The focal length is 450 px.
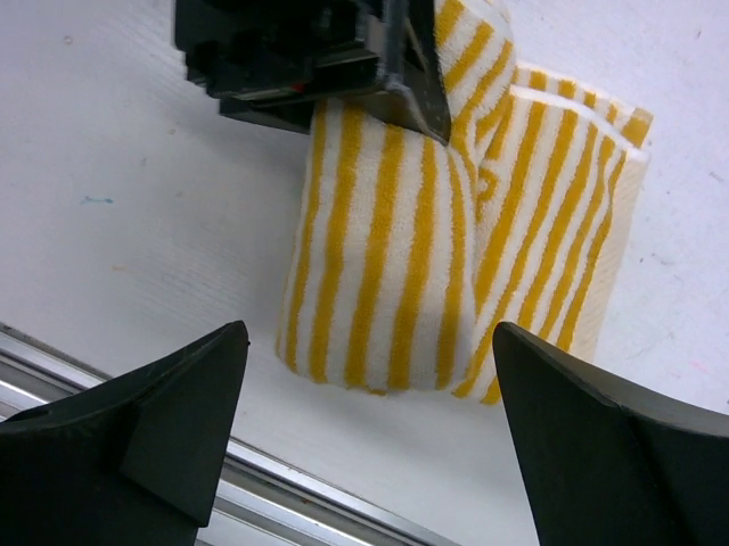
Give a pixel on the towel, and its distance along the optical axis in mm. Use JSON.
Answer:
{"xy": [399, 250], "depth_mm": 166}

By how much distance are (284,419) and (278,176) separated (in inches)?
5.38

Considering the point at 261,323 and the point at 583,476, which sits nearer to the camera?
the point at 583,476

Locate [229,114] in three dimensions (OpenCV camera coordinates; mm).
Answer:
(-57, -65, 175)

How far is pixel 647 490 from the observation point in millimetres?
67

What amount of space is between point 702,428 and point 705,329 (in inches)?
10.43

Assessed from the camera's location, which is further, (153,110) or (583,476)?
(153,110)

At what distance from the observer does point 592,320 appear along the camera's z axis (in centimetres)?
26.1

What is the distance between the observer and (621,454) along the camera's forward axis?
2.90 inches

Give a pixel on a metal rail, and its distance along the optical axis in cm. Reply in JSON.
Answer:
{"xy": [253, 462], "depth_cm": 26.0}

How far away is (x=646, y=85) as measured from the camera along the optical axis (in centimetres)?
25.2

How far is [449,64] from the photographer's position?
0.182 metres

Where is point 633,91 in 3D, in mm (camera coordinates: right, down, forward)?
(148, -107, 252)

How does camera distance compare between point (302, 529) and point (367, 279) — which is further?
point (302, 529)

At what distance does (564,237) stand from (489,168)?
2.16 inches

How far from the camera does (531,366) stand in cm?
11.5

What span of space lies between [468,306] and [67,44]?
23.5 centimetres

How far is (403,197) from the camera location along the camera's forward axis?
16.9 centimetres

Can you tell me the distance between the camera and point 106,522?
0.073 meters
